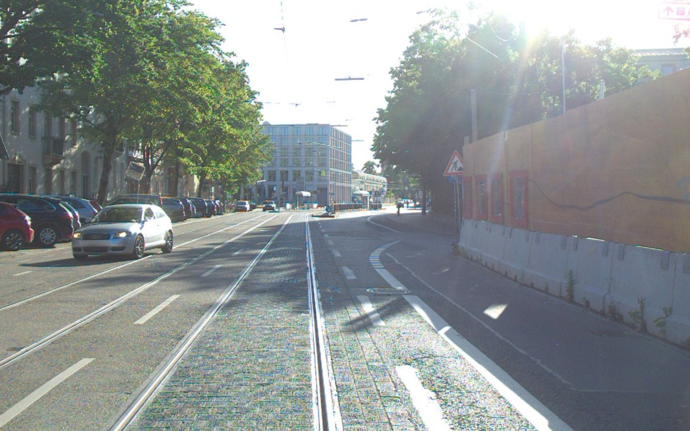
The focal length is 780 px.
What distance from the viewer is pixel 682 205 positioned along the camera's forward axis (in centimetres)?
928

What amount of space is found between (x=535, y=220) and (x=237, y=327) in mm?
8040

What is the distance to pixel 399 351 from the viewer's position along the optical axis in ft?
25.7

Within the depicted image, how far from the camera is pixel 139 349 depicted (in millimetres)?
7864

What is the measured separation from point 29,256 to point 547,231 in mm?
14104

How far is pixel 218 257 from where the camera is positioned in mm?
19774

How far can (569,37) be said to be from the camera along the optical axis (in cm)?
3352

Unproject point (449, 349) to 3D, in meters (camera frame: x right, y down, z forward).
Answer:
(1.06, 1.30, 7.98)

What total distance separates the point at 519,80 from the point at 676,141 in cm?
2713

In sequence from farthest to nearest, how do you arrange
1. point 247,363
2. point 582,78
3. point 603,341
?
point 582,78 > point 603,341 > point 247,363

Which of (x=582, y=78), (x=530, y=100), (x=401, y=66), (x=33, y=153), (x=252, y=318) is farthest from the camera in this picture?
(x=401, y=66)

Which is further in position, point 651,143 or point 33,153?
point 33,153

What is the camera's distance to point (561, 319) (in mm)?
10264

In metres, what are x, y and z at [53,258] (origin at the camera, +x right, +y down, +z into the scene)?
(-7.54, 1.05, 20.05)

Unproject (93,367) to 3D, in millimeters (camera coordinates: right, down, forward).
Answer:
(-2241, 1295, 6937)

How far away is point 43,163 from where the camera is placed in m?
44.0

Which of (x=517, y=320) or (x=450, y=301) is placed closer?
(x=517, y=320)

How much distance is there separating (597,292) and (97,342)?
7.32 metres

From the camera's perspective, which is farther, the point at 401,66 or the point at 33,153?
the point at 401,66

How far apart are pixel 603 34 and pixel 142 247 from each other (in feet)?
79.8

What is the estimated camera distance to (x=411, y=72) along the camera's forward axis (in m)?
54.6

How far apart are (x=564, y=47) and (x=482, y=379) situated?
1091 inches

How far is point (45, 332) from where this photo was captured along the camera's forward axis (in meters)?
8.82
